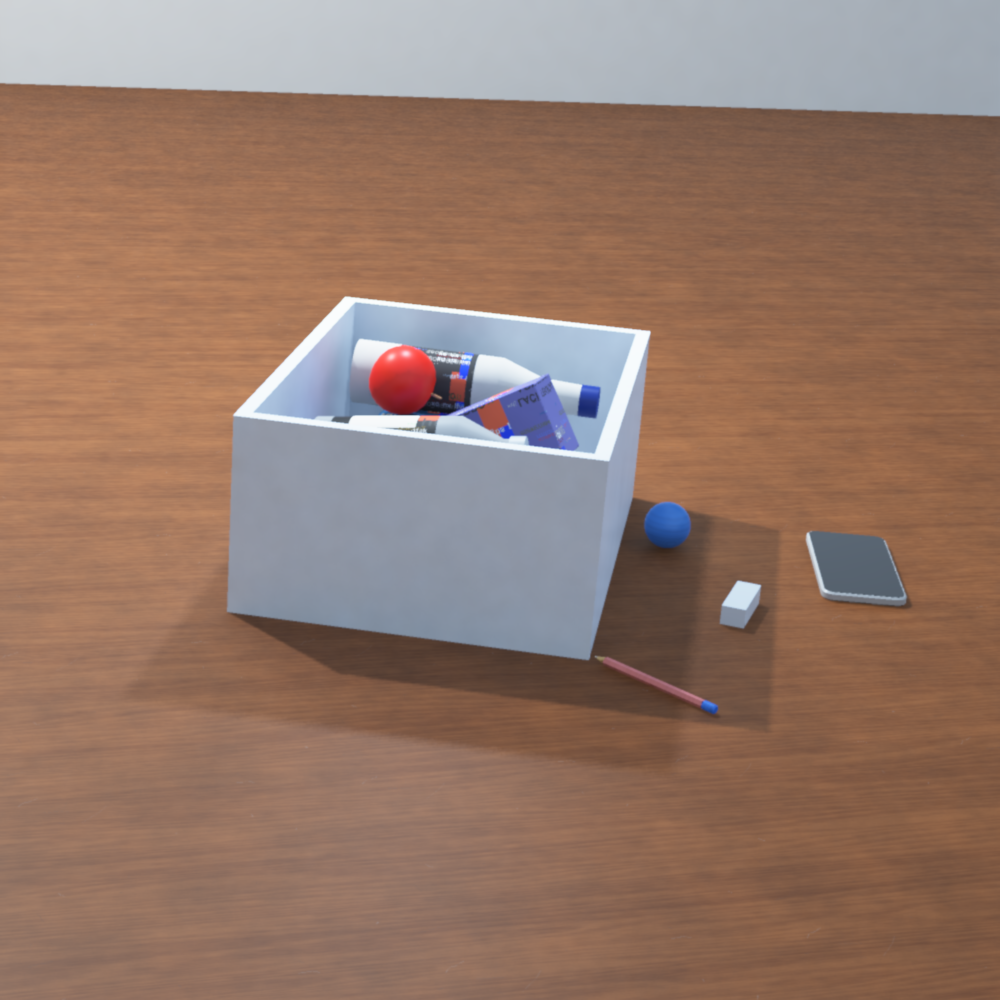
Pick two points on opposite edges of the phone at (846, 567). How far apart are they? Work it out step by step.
True size ~ 7.7 cm
Opposite edges: (813, 564), (896, 572)
Apparent size = sqrt((896 - 813)**2 + (572 - 564)**2) = 83 px
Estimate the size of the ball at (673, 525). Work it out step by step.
True size ~ 4.2 cm
Opposite edges: (644, 525), (690, 525)
Apparent size = 690 - 644 = 46 px
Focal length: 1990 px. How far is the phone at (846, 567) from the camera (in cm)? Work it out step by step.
Depth = focal length * true size / apparent size = 1990 * 7.7 / 83 = 184.6 cm
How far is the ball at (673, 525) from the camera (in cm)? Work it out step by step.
Depth = focal length * true size / apparent size = 1990 * 4.2 / 46 = 181.7 cm
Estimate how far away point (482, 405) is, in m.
1.72
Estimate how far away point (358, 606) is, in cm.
161.8
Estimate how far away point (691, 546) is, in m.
1.86
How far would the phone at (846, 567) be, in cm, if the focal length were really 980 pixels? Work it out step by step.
Depth = focal length * true size / apparent size = 980 * 7.7 / 83 = 90.9 cm
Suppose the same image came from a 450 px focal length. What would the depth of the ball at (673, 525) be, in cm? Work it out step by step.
Depth = focal length * true size / apparent size = 450 * 4.2 / 46 = 41.1 cm
